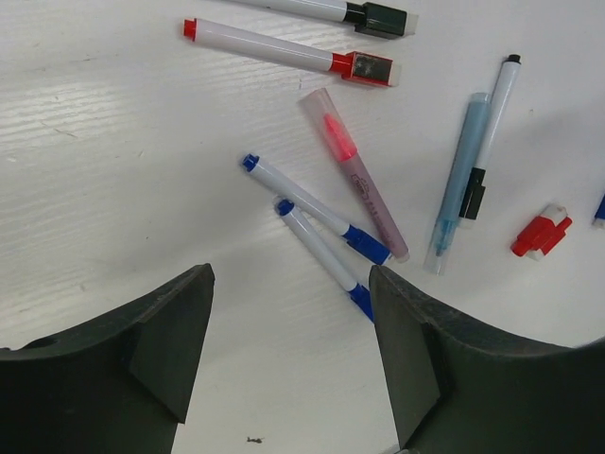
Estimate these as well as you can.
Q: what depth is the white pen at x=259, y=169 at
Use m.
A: 0.190 m
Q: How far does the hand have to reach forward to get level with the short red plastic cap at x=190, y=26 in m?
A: 0.090 m
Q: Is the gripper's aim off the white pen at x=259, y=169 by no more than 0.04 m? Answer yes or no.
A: yes
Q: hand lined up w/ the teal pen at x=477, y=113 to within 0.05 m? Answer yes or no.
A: no
